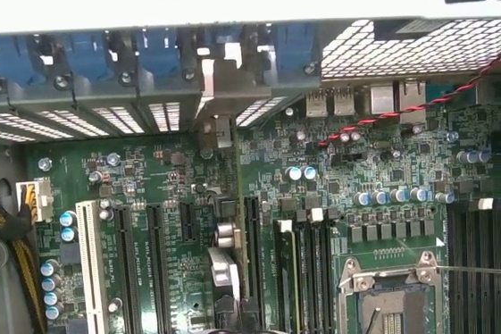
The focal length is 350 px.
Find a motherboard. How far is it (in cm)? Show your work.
Position in the image: (333, 227)
Opposite edges: (36, 235), (447, 240)
Size in pixels = sqrt((447 - 36)**2 + (240 - 235)**2) = 411 px
Physical size ~ 27.7 cm
Depth = focal length * physical size / size in pixels = 350 * 27.7 / 411 = 23.6 cm
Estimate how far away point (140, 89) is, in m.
0.114
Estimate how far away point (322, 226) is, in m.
0.228
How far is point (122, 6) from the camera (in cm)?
7.3
